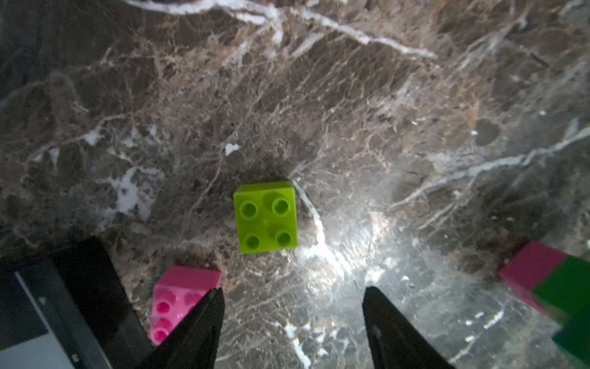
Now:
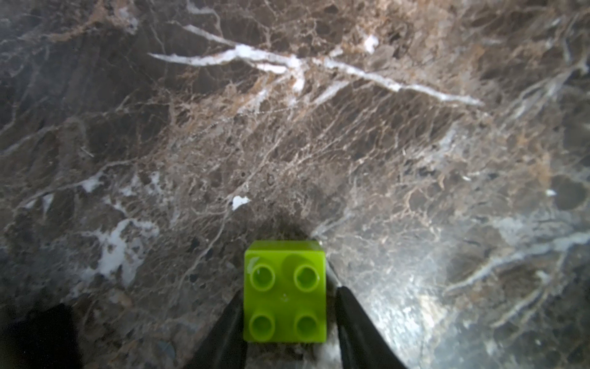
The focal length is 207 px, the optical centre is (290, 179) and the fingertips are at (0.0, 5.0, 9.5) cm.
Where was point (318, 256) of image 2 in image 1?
[289, 192]
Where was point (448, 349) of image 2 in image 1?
[387, 245]
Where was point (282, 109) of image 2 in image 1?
[263, 62]
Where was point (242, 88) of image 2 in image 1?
[224, 40]
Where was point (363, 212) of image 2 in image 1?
[333, 153]
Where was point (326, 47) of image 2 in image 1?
out of view
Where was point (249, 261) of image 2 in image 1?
[237, 200]
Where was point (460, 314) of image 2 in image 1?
[398, 222]
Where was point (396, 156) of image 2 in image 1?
[361, 105]
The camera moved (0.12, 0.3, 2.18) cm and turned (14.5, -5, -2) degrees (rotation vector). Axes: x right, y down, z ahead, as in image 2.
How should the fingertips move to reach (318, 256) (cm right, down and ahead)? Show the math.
Same point in image 1: (289, 192)
Lens distortion: small, but non-square pixels can throw off triangulation
Estimated depth ≈ 7.8 cm
Right of the camera ≈ 1.1 cm
Down from the camera ≈ 2.7 cm
Offset = (right, down, depth) − fingertips = (1.1, 2.7, 7.8) − (0.0, 5.0, 9.5) = (1.1, -2.3, -1.7) cm
Between the fingers? no
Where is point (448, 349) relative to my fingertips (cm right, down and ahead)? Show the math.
Same point in image 1: (387, 245)
Lens distortion: small, but non-square pixels can throw off triangulation
Estimated depth ≈ 9.4 cm
Right of the camera ≈ 7.3 cm
Down from the camera ≈ 7.3 cm
Offset = (right, down, depth) − fingertips = (7.3, 7.3, 9.4) − (0.0, 5.0, 9.5) = (7.3, 2.3, -0.1) cm
Between the fingers? no
